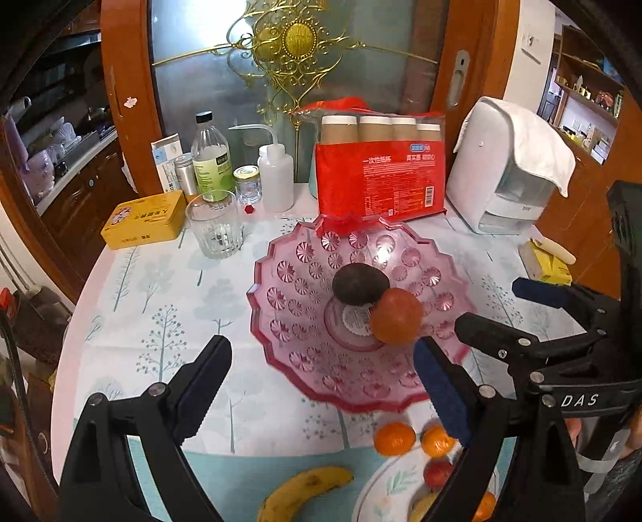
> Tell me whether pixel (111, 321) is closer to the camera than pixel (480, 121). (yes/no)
Yes.
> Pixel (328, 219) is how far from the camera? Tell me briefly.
From the viewpoint of this photo, pixel (328, 219) is 35.2 cm away.
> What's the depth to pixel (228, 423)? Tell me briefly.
The distance from the camera to pixel (228, 423) is 23.0 cm.
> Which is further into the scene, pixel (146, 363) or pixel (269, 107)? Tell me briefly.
Out of pixel (146, 363) and pixel (269, 107), the one further from the camera is pixel (269, 107).
